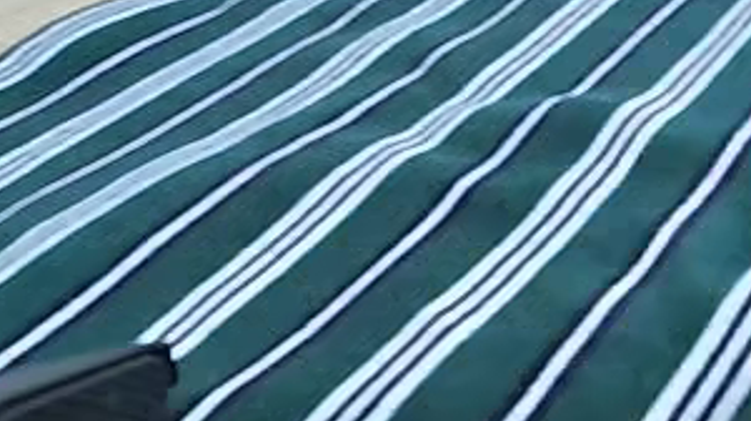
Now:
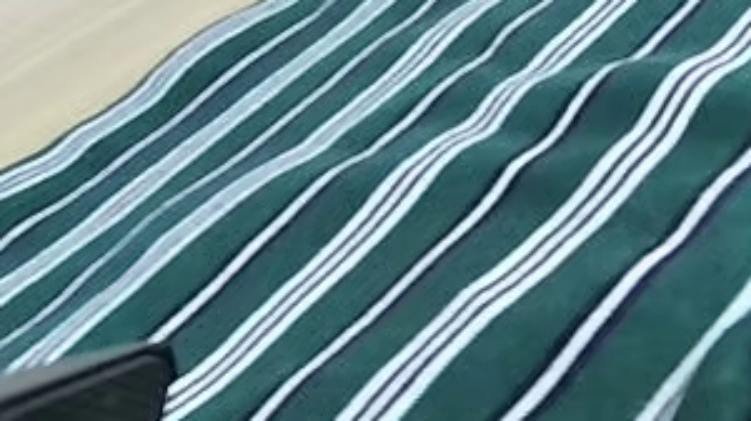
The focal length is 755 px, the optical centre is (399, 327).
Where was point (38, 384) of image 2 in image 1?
on the gripper
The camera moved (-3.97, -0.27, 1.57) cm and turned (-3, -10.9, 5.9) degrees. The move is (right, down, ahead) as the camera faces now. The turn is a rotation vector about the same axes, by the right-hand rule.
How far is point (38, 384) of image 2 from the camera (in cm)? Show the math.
Match in image 1: it moves with the camera, so can't triangulate
Estimated depth ≈ 7.2 cm
